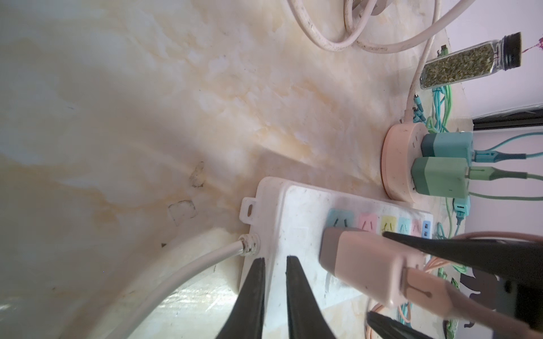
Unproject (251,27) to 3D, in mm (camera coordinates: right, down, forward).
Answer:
(-16, -84, 127)

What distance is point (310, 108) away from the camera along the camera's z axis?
16.3 centimetres

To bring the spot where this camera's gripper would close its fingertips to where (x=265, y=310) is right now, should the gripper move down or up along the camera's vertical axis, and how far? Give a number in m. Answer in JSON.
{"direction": "down", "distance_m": 0.024}

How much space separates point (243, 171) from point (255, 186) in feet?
0.04

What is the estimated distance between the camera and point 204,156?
111 millimetres

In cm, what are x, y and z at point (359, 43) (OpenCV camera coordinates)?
(8.2, -10.6, 18.3)

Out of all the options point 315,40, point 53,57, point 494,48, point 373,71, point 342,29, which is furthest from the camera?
point 494,48

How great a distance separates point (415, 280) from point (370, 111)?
0.18m

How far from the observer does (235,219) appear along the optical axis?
0.12 meters

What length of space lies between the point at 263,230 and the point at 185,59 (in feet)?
0.33

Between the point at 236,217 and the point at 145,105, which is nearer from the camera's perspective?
the point at 145,105

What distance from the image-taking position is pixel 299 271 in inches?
3.17

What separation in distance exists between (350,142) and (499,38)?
587 millimetres

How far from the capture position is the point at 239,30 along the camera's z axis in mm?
122

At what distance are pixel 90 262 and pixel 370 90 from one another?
26.8 cm

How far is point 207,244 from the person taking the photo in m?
0.11

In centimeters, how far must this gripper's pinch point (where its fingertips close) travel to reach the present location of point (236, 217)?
4.2

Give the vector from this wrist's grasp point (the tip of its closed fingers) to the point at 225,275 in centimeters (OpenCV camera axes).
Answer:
(-3.0, 1.7, 2.6)

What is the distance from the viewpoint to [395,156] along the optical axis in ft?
0.75

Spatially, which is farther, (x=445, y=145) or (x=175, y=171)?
(x=445, y=145)

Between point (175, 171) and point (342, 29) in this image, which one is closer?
point (175, 171)

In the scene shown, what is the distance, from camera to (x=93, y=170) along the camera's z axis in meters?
0.08

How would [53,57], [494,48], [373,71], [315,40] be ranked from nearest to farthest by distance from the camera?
[53,57] → [315,40] → [373,71] → [494,48]

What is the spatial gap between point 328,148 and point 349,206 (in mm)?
56

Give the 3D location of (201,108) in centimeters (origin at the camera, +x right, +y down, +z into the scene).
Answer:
(-4.2, -2.8, 10.9)

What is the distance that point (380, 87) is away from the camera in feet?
0.79

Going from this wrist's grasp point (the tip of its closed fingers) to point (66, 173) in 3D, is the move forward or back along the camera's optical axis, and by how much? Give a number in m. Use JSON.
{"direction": "back", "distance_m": 0.017}
